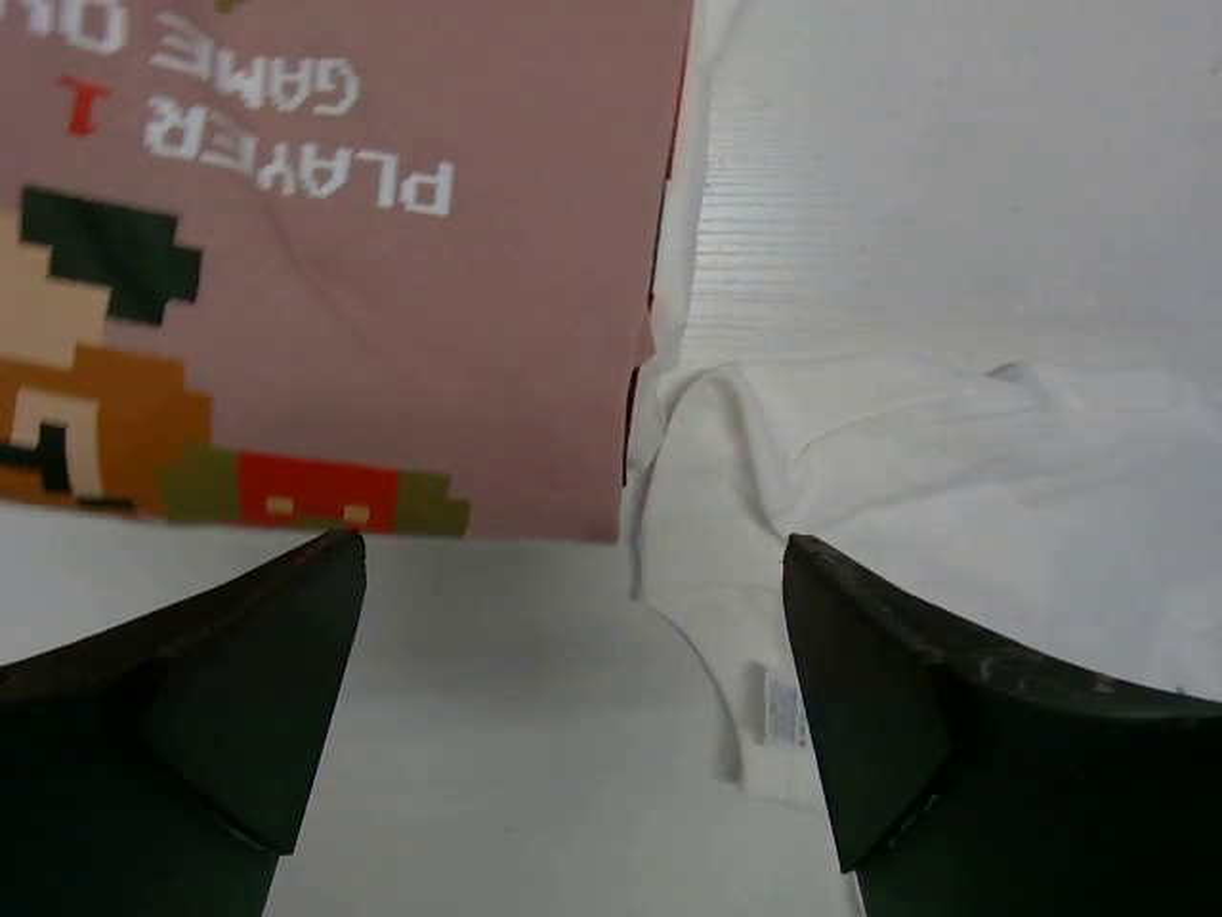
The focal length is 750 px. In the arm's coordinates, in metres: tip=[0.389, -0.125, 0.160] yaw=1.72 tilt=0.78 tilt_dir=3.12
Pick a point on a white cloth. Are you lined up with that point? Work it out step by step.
White cloth: pixel (1041, 501)
Where the gripper would land if lowered vertically: (539, 496)
Error right in the picture: about 0.218 m
Error up in the picture: about -0.018 m
Picture right, in the arm's axes = (cos(yaw), sin(yaw)) = (cos(1.72), sin(1.72)) = (-0.149, 0.989)
Picture up, in the arm's axes = (-sin(yaw), cos(yaw)) = (-0.989, -0.149)
Move = error right * picture right + error up * picture up = 0.218 * (-0.149, 0.989) + (-0.018) * (-0.989, -0.149) = (-0.015, 0.218) m
New position = tip + move = (0.389, -0.125) + (-0.015, 0.218) = (0.374, 0.093) m
Distance to move = sqrt((-0.015)^2 + 0.218^2) = 0.219 m
Lined up (within 0.02 m)? 0.219 >= 0.02, so no
